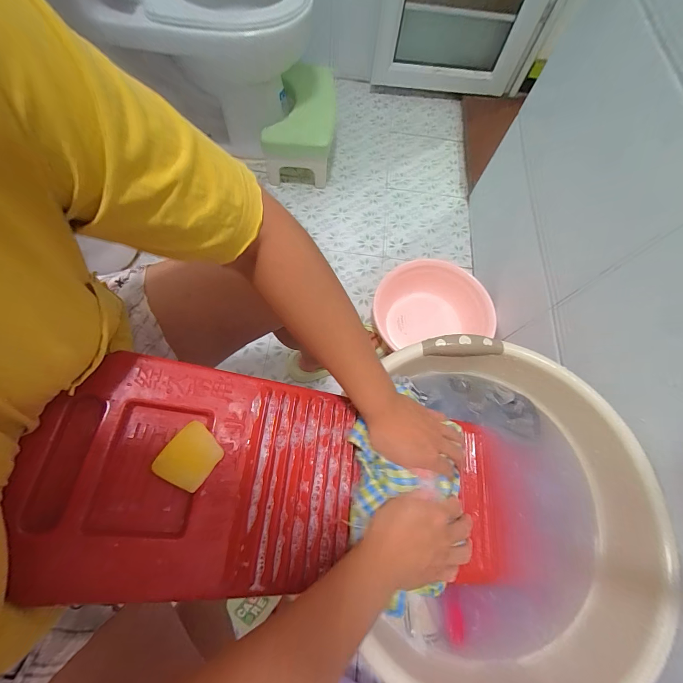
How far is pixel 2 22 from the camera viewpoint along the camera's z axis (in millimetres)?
133

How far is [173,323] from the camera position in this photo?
41.3 cm

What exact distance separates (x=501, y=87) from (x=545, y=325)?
1175 mm

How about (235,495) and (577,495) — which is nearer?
(235,495)

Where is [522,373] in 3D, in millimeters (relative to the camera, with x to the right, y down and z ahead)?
(269, 48, 472)

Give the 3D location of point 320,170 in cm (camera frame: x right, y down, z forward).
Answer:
(-7.1, -59.0, 109.4)

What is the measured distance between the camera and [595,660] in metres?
0.350

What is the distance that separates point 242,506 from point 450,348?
1.071 feet

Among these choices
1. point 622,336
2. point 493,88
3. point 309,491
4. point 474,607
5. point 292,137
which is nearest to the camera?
point 309,491

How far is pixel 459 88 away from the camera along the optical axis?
130.0 cm

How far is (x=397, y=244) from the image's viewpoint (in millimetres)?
1066

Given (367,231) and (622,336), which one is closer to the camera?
(622,336)

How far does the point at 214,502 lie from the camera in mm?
294

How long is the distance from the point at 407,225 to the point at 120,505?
107.2 cm

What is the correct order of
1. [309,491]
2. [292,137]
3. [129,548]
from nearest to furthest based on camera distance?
[129,548] → [309,491] → [292,137]

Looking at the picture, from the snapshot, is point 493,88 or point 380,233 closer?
point 380,233

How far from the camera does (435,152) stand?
1229 millimetres

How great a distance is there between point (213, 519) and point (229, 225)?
25.6 centimetres

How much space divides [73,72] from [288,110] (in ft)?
3.827

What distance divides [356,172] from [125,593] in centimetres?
127.1

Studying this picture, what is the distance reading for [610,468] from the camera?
0.437 metres

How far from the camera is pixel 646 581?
0.379m

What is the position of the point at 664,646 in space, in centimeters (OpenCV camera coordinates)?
(34.1, 32.2, 33.4)
